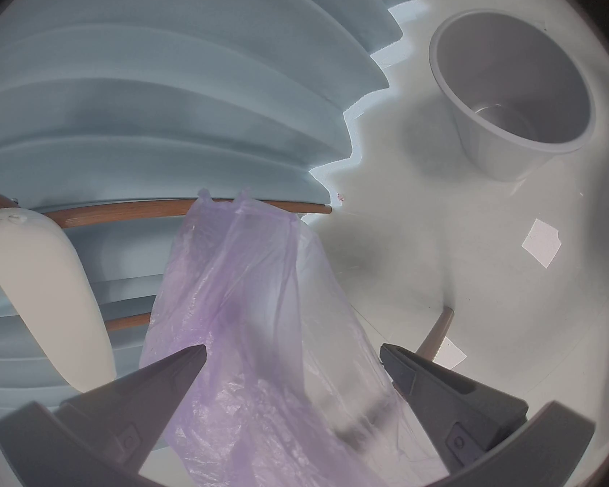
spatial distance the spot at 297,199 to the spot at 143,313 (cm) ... 46.7
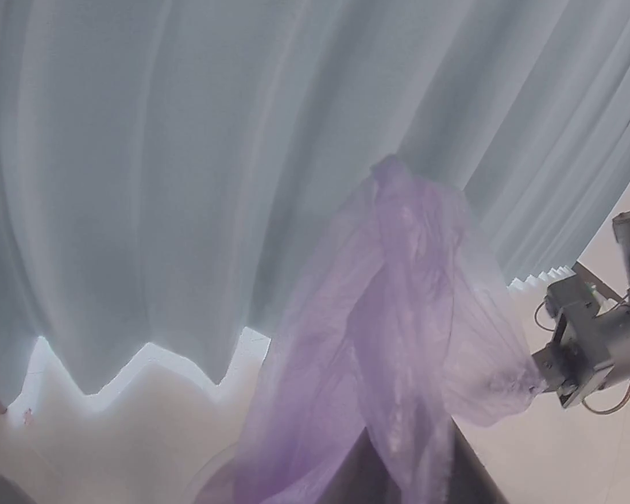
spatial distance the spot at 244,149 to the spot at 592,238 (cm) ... 230.4
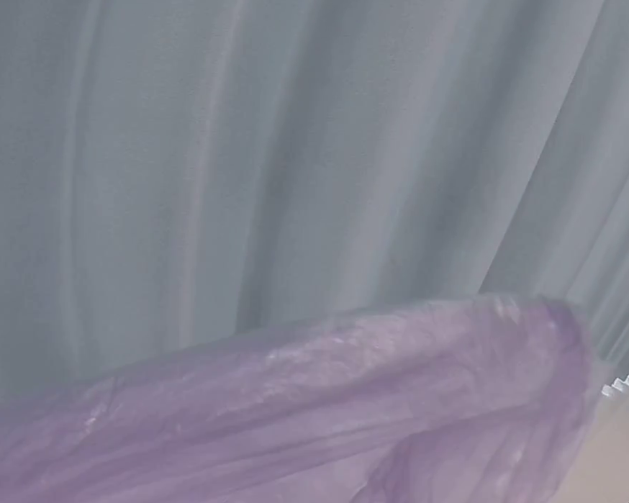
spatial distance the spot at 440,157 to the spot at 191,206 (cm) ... 31.2
